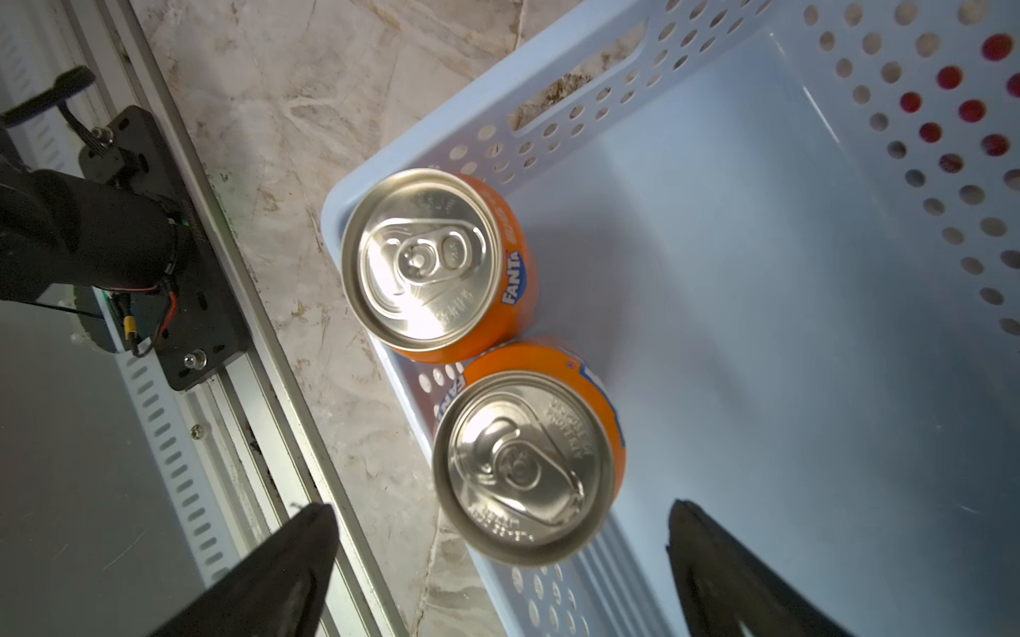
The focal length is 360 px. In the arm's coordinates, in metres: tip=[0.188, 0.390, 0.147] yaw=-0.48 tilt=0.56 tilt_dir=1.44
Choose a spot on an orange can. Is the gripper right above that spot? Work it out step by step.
Orange can: at (524, 464)
Spot straight below the gripper: (513, 500)
Offset right in the image ≈ 0.003 m
Offset up in the image ≈ 0.011 m
Image right, in the arm's axes = (cos(yaw), sin(yaw)) = (cos(-0.48), sin(-0.48)) = (0.887, -0.462)
Image up, in the arm's axes = (-sin(yaw), cos(yaw)) = (0.462, 0.887)
Move = offset right × image right + offset up × image up = 0.003 × (0.887, -0.462) + 0.011 × (0.462, 0.887) = (0.008, 0.008) m
Goal = tip + move = (0.188, 0.390) + (0.008, 0.008) = (0.196, 0.398) m
Length of the move = √(0.008² + 0.008²) = 0.011 m
Lined up (within 0.02 m)? 0.011 < 0.02, so yes
